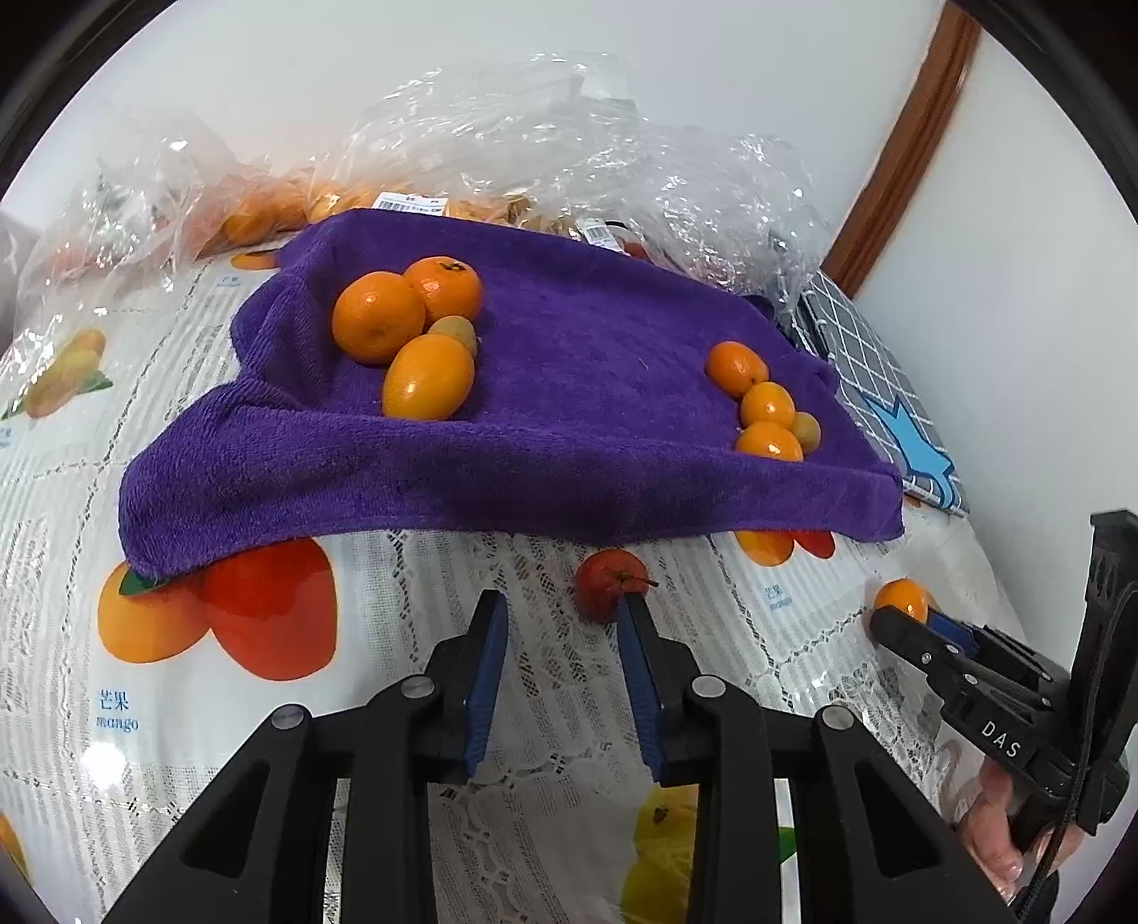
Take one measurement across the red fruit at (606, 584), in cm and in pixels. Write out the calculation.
Actual size ≈ 2.4 cm
Opposite edges: (579, 607), (637, 558)
Size in pixels = sqrt((637 - 579)^2 + (607 - 558)^2) = 76 px
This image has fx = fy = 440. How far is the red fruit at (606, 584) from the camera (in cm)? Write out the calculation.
Distance from the camera = focal length * actual size / size in pixels = 440 * 2.4 / 76 = 13.9 cm
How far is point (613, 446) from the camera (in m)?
0.137
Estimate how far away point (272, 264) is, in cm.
20.8
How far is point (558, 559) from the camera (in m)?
0.149
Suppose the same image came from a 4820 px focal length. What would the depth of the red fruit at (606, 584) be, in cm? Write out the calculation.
Distance from the camera = focal length * actual size / size in pixels = 4820 * 2.4 / 76 = 152.2 cm
